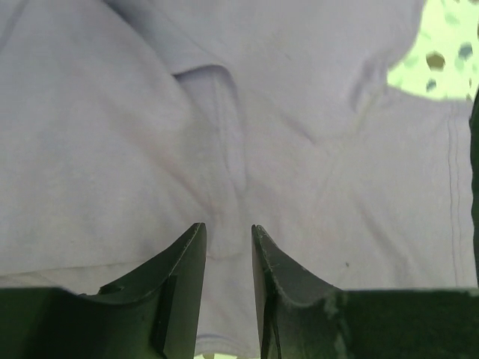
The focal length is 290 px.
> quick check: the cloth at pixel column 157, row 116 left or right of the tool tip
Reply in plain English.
The cloth at pixel column 157, row 116? left.
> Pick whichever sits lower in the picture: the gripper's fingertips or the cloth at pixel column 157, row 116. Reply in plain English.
The gripper's fingertips are lower in the picture.
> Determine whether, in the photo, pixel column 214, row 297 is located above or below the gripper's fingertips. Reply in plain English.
Pixel column 214, row 297 appears below the gripper's fingertips in the photo.
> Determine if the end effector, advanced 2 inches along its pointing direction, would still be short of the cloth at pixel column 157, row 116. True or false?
True.
